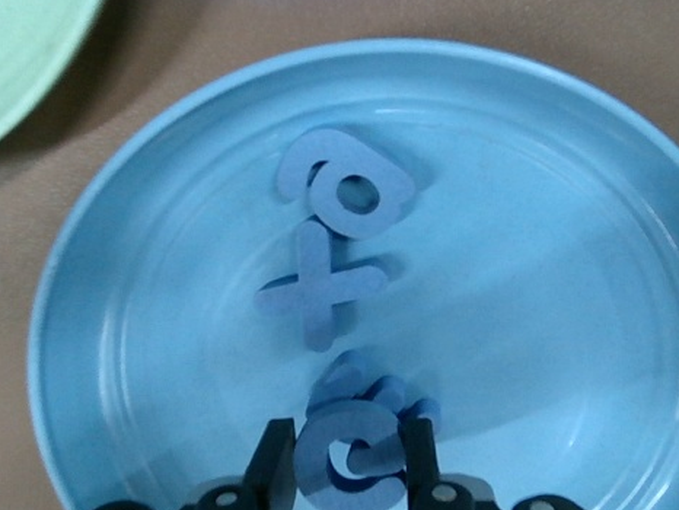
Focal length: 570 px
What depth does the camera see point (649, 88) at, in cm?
14.4 centimeters

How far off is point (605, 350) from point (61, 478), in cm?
16.1 centimeters

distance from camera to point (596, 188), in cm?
14.2 centimeters

